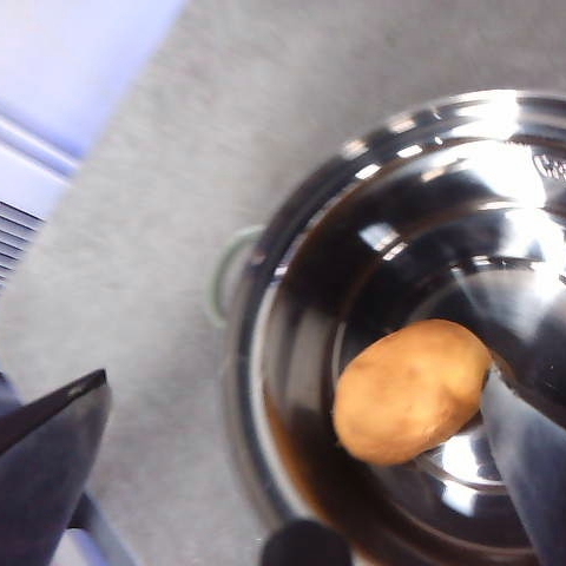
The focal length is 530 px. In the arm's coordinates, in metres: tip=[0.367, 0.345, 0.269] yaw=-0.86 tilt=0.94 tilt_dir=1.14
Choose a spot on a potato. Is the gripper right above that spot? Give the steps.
Potato: pixel (412, 390)
Going straight down, the gripper lands at: (476, 471)
Error right in the image ≈ -0.011 m
Error up in the image ≈ 0.030 m
Image right, in the arm's axes = (cos(yaw), sin(yaw)) = (cos(-0.86), sin(-0.86)) = (0.652, -0.758)
Image up, in the arm's axes = (-sin(yaw), cos(yaw)) = (0.758, 0.652)
Move = error right × image right + error up × image up = -0.011 × (0.652, -0.758) + 0.030 × (0.758, 0.652) = (0.016, 0.028) m
Goal = tip + move = (0.367, 0.345) + (0.016, 0.028) = (0.383, 0.373) m
Length of the move = √(0.016² + 0.028²) = 0.032 m
Lined up (within 0.02 m)? 0.032 ≥ 0.02, so no
